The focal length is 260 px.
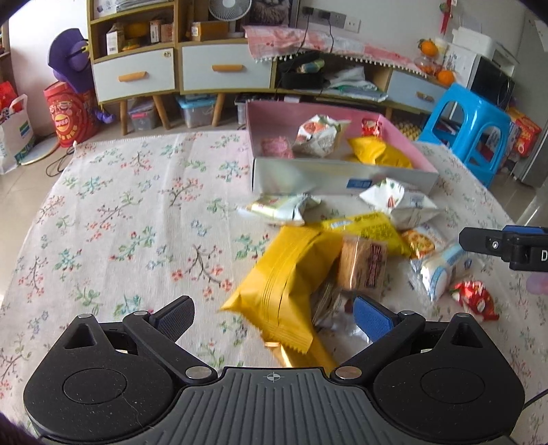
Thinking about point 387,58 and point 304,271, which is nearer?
point 304,271

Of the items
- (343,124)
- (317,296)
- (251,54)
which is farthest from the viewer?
(251,54)

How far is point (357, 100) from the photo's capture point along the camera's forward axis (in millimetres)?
1000

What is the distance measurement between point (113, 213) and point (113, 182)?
0.064 m

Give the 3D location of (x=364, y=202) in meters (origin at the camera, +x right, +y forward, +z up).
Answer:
(0.107, 0.289, 0.040)

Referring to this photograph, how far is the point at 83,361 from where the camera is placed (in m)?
0.052

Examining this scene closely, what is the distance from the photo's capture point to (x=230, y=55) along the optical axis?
2.622 ft

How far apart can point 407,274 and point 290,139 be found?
0.264 m

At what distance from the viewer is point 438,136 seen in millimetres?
1121

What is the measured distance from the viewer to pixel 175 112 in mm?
1023

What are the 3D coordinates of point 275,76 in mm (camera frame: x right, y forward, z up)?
(3, 898, 653)

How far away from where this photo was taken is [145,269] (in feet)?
0.688

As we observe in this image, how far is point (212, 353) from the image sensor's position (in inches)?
6.67

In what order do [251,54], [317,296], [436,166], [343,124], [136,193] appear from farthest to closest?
[251,54], [436,166], [343,124], [136,193], [317,296]

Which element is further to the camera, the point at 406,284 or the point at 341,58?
the point at 341,58

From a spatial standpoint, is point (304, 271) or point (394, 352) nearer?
point (394, 352)

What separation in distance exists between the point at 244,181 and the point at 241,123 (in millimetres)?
902

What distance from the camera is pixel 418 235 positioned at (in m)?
0.249

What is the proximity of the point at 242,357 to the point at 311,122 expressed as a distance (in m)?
0.297

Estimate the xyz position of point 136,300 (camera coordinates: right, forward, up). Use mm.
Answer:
(-117, 188, -54)

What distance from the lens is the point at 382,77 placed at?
96.4 cm

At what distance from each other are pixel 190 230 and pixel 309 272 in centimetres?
13.0

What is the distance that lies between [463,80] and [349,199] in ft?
4.527
